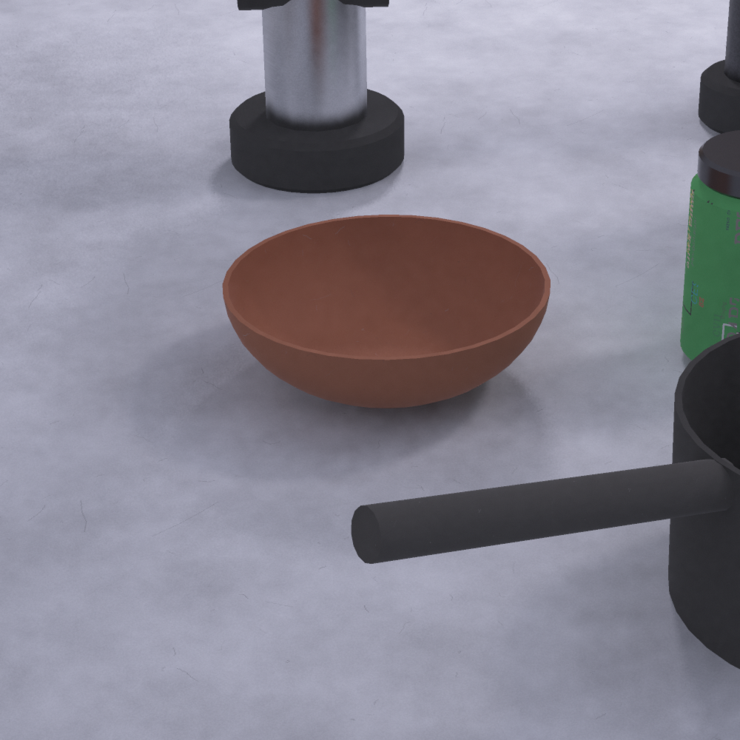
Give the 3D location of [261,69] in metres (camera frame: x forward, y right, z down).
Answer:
(1.507, -0.082, -0.226)

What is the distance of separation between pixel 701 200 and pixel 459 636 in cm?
29.3

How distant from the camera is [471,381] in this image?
1018mm

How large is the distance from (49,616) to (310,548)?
0.415ft

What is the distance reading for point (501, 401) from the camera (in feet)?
3.47

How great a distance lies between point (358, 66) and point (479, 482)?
405mm

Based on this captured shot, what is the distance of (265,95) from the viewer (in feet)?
4.47

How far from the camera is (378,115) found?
1327mm

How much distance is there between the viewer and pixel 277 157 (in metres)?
1.29

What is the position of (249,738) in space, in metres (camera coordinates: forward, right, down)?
(0.817, -0.049, 0.150)

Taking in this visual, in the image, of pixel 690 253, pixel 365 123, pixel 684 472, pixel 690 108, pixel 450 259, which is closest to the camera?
pixel 684 472

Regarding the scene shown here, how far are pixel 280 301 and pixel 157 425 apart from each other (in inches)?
4.56

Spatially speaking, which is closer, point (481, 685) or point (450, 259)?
point (481, 685)

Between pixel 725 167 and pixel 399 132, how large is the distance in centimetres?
34.1

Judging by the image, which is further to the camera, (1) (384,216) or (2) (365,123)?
(2) (365,123)

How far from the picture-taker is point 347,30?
4.198 feet

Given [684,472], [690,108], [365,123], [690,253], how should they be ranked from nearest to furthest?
[684,472] → [690,253] → [365,123] → [690,108]

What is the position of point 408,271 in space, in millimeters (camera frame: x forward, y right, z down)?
(1140, 22, -56)

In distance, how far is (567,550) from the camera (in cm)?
93.4

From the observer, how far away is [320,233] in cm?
113.2

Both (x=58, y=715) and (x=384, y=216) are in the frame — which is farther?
(x=384, y=216)

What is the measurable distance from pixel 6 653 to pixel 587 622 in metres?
0.26

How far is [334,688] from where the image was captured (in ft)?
2.77
